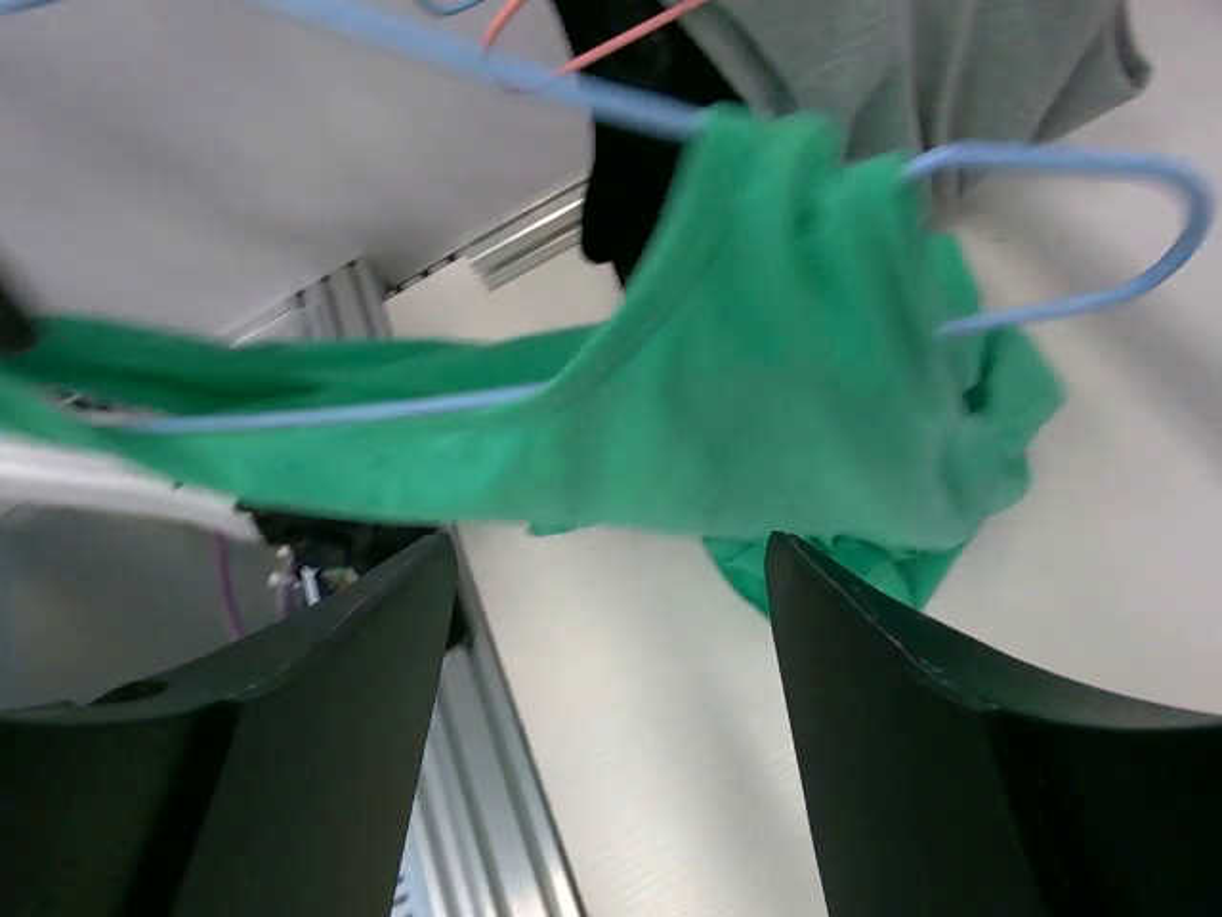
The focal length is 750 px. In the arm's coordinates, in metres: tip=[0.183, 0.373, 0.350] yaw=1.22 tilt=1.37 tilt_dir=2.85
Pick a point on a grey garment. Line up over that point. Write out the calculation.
Grey garment: at (919, 75)
Where the gripper would land: (780, 753)
Gap right in the picture ≈ 0.123 m
Gap up in the picture ≈ 0.298 m
Picture right, in the arm's axes = (cos(yaw), sin(yaw)) = (cos(1.22), sin(1.22)) = (0.344, 0.939)
Picture up, in the arm's axes = (-sin(yaw), cos(yaw)) = (-0.939, 0.344)
Move = gap right × picture right + gap up × picture up = 0.123 × (0.344, 0.939) + 0.298 × (-0.939, 0.344) = (-0.238, 0.218) m
Target = tip + move = (0.183, 0.373) + (-0.238, 0.218) = (-0.055, 0.591) m
Length of the move = √((-0.238)² + 0.218²) = 0.323 m
Lined up before the move (within 0.02 m)? 0.323 ≥ 0.02, so no
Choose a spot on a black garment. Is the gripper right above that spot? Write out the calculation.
Black garment: at (634, 167)
Where the gripper would land: (780, 753)
Gap right in the picture ≈ -0.034 m
Gap up in the picture ≈ 0.304 m
Picture right, in the arm's axes = (cos(yaw), sin(yaw)) = (cos(1.22), sin(1.22)) = (0.344, 0.939)
Picture up, in the arm's axes = (-sin(yaw), cos(yaw)) = (-0.939, 0.344)
Move = gap right × picture right + gap up × picture up = -0.034 × (0.344, 0.939) + 0.304 × (-0.939, 0.344) = (-0.297, 0.073) m
Target = tip + move = (0.183, 0.373) + (-0.297, 0.073) = (-0.114, 0.446) m
Length of the move = √((-0.297)² + 0.073²) = 0.306 m
Lined up (within 0.02 m)? 0.306 ≥ 0.02, so no
